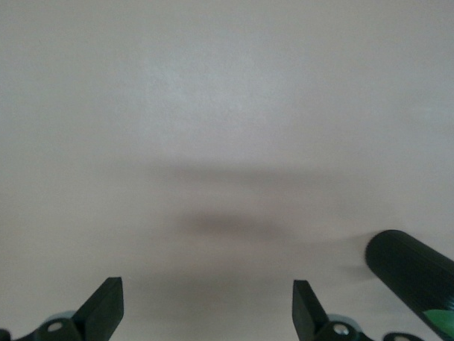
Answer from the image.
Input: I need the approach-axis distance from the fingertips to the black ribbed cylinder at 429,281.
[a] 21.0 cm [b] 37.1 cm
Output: [a]
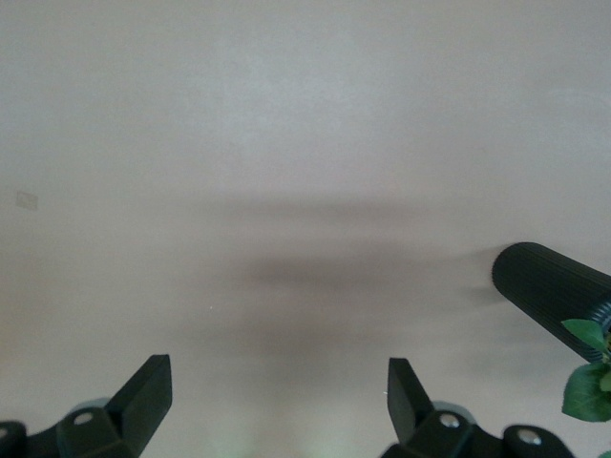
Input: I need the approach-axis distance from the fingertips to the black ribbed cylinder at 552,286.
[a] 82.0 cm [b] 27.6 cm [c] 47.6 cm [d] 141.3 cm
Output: [b]
